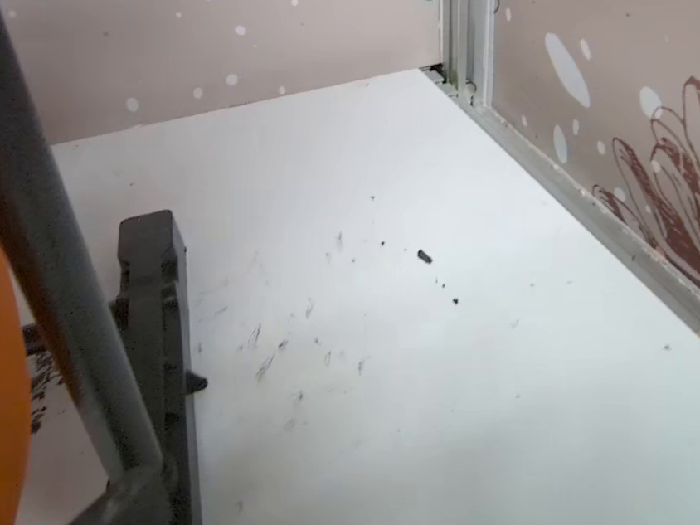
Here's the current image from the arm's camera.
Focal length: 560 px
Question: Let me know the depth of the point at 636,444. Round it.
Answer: about 23 cm

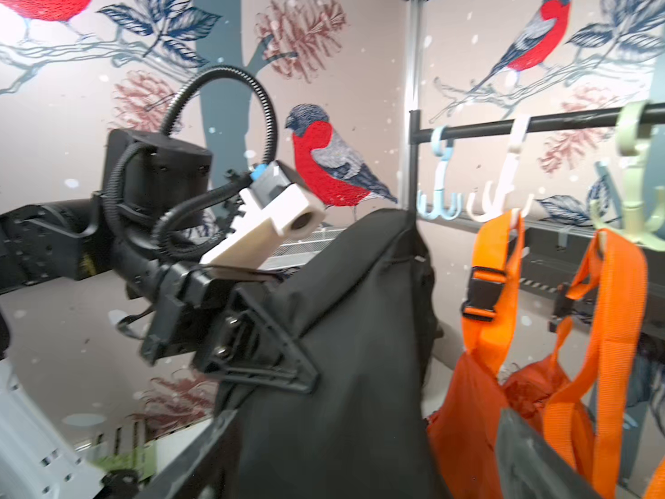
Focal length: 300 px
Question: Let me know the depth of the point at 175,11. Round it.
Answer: about 61 cm

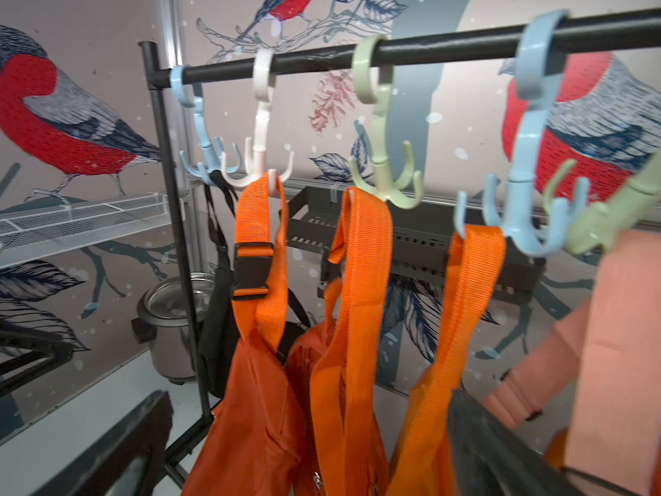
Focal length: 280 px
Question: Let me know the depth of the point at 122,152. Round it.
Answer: about 62 cm

